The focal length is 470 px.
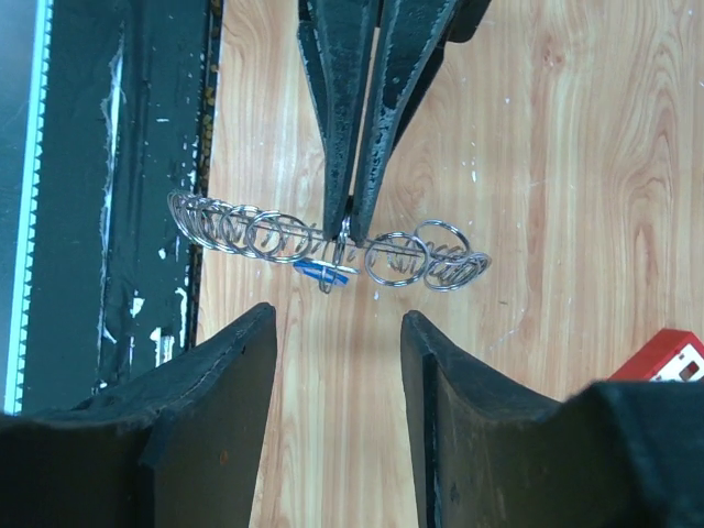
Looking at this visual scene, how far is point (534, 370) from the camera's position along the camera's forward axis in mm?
380

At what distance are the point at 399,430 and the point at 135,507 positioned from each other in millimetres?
333

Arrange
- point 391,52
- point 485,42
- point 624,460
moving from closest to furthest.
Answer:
point 624,460
point 391,52
point 485,42

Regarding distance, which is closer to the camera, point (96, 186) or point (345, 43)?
point (345, 43)

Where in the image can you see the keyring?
(257,233)

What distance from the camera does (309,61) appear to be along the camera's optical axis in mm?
160

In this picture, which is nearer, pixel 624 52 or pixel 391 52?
pixel 391 52

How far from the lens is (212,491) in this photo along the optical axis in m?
0.083

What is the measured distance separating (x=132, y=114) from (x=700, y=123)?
1.546ft

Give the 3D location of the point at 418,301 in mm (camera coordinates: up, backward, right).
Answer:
(-30, -376, 53)

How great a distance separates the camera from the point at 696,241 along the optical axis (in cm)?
39.3

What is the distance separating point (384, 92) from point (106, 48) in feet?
1.117

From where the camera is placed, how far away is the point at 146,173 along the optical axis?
366 mm

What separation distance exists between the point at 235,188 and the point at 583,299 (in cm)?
29.5

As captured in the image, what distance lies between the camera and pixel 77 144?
361mm

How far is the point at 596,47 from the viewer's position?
0.394 meters

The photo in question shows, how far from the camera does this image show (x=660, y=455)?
0.031 metres

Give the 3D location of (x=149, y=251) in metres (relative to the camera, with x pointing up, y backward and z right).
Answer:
(0.010, -0.364, -0.156)
